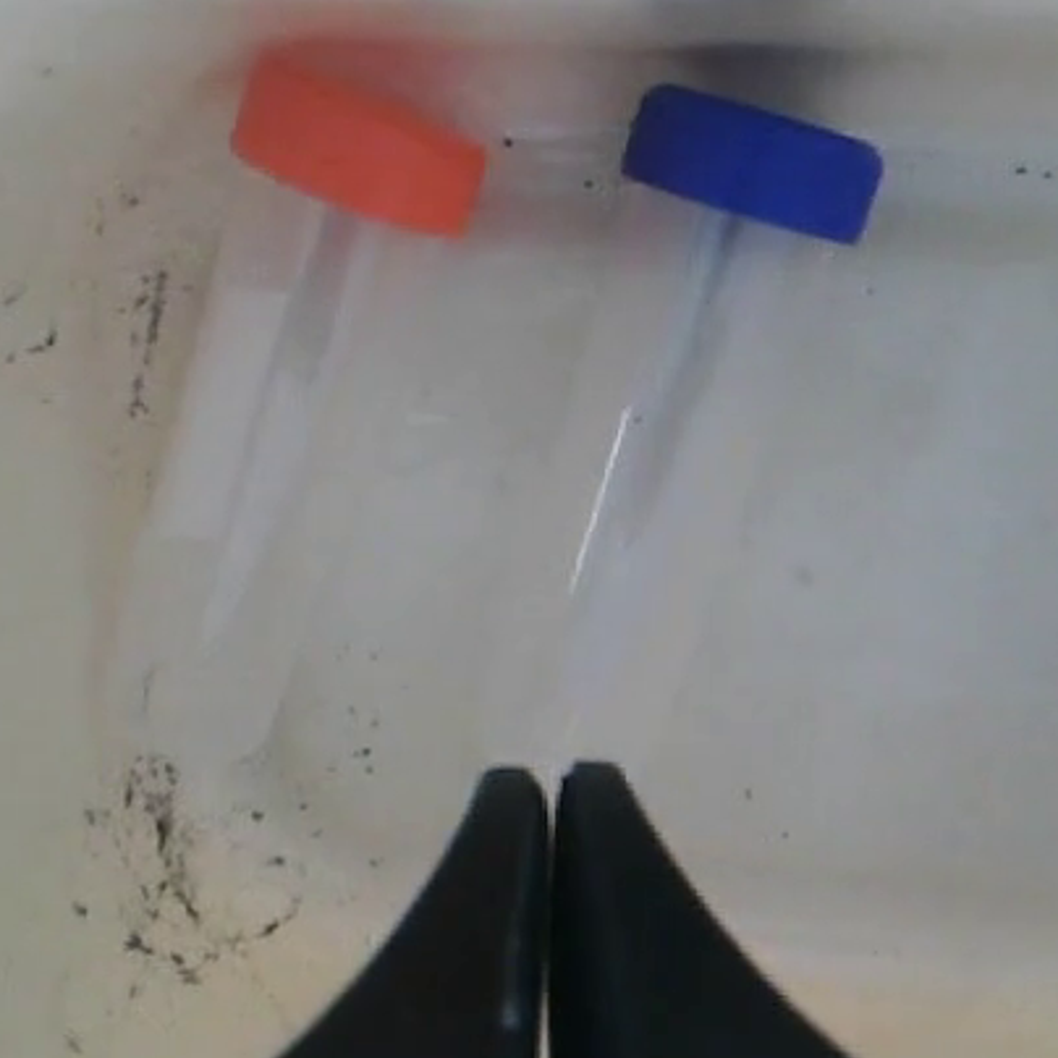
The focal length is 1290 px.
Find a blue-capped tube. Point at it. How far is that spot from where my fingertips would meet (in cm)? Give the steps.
Where the fingertips would meet: at (553, 861), depth ≈ 12.0 cm
Blue-capped tube: at (752, 161), depth ≈ 16.4 cm
Ahead = object depth − fingertip depth = 16.4 − 12.0 = 4.4 cm
Right of the fingertips ≈ 2.5 cm
Down from the fingertips ≈ -7.7 cm
Distance = √(ahead² + right² + down²) = √(4.4² + 2.5² + (-7.7)²) = 9.2 cm
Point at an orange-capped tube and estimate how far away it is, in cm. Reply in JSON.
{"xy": [360, 142], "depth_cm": 16.8}
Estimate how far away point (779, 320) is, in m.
0.195
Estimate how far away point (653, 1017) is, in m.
0.077
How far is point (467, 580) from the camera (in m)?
0.209
